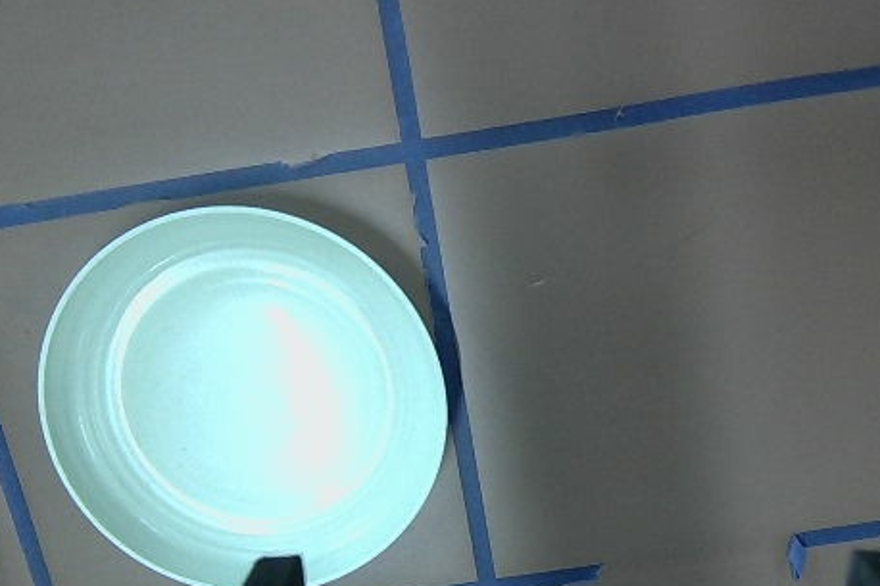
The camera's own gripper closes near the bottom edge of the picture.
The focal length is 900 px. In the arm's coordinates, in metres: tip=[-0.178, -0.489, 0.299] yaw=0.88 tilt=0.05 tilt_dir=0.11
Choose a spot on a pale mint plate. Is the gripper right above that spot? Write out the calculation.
Pale mint plate: at (246, 398)
Going straight down, the gripper lands at: (524, 294)
Gap right in the image ≈ -0.142 m
Gap up in the image ≈ -0.050 m
Image right, in the arm's axes = (cos(yaw), sin(yaw)) = (cos(0.88), sin(0.88)) = (0.637, 0.771)
Image up, in the arm's axes = (-sin(yaw), cos(yaw)) = (-0.771, 0.637)
Move = gap right · image right + gap up · image up = -0.142 · (0.637, 0.771) + (-0.050) · (-0.771, 0.637) = (-0.052, -0.141) m
Target = tip + move = (-0.178, -0.489) + (-0.052, -0.141) = (-0.230, -0.630) m
Length of the move = √((-0.052)² + (-0.141)²) = 0.150 m
Lined up (within 0.02 m)? 0.150 ≥ 0.02, so no
